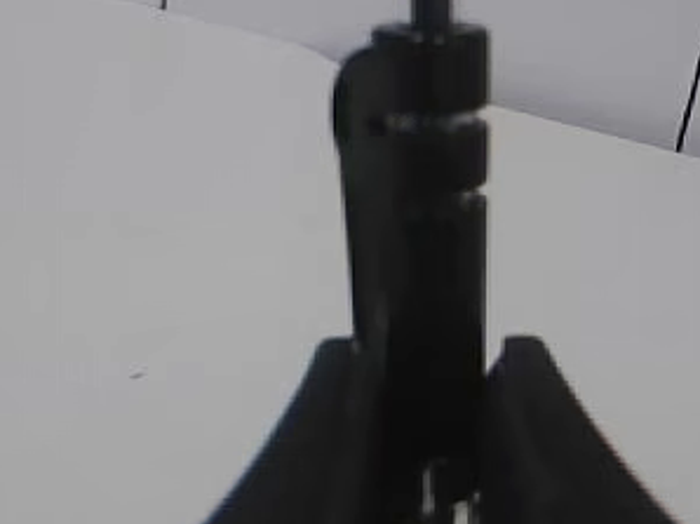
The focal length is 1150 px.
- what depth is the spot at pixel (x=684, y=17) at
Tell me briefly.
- Relative to the camera, the spot at pixel (x=684, y=17) sits at a depth of 762 mm.
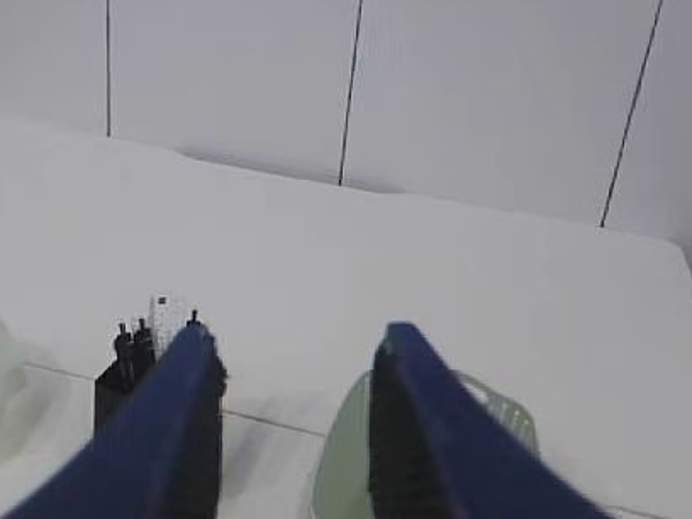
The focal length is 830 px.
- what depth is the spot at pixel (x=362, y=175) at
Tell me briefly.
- Relative to the camera, the spot at pixel (x=362, y=175) sits at a depth of 1316 mm.
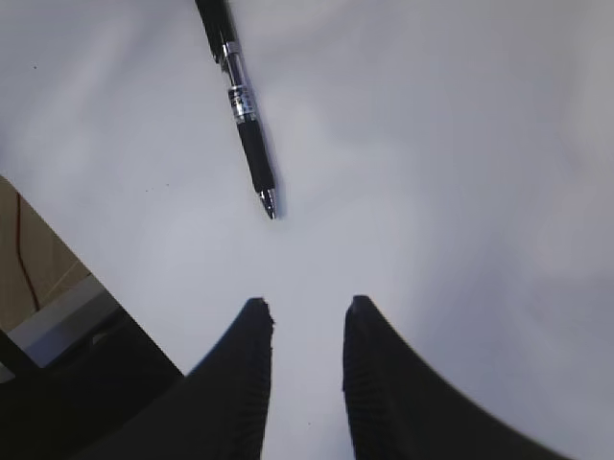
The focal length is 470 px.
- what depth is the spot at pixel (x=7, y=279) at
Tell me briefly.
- Relative to the camera, the spot at pixel (x=7, y=279) sits at a depth of 1283 mm.
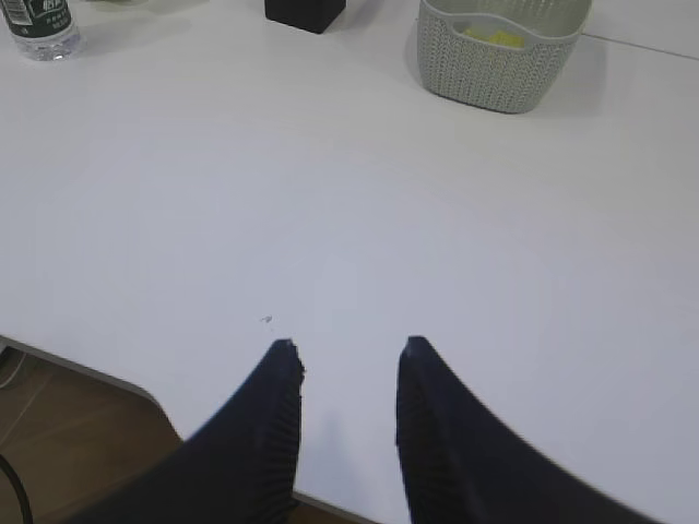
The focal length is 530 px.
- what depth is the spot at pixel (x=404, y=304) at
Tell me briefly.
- Relative to the camera, the spot at pixel (x=404, y=304) sits at a depth of 389 mm.
